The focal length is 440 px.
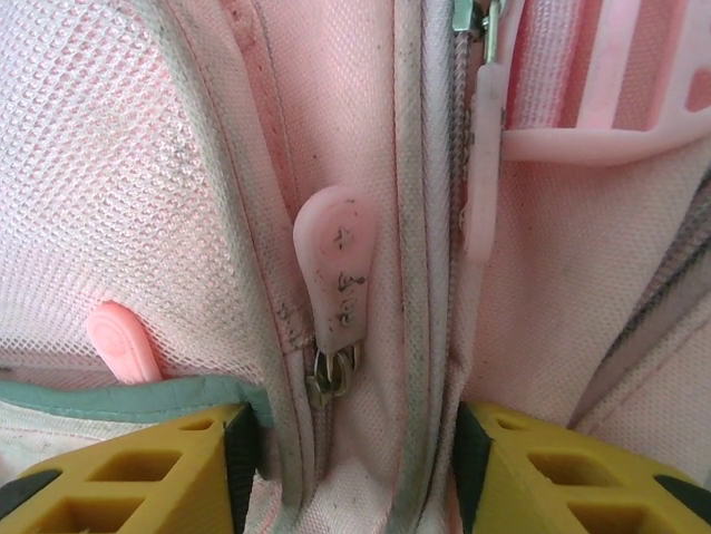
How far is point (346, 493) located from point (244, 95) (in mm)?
84

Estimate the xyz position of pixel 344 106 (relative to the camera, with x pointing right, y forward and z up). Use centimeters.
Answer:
(-0.2, 7.3, 2.7)

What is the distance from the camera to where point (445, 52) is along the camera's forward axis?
6.5 centimetres

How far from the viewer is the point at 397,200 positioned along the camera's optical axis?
73 millimetres

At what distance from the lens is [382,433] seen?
8.8 cm

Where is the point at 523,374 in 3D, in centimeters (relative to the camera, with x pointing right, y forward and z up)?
(3.3, 8.5, -2.1)

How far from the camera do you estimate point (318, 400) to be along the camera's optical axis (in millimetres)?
86

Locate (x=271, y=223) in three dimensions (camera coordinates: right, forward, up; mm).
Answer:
(-15, 76, 8)

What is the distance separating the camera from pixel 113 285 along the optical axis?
83 mm

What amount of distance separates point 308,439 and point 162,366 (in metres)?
0.034

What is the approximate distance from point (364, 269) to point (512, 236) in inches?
1.13

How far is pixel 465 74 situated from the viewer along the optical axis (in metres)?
0.066

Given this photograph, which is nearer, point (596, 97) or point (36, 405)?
point (596, 97)

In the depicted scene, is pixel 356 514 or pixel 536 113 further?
pixel 356 514

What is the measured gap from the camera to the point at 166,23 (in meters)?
0.061

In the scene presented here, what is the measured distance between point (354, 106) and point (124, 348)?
0.065 meters

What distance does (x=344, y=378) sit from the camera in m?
0.085

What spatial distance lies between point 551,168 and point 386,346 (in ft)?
0.141

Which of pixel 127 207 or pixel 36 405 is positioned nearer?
pixel 127 207

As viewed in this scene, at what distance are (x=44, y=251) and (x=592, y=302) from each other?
100 millimetres

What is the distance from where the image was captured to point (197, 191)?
2.79 inches
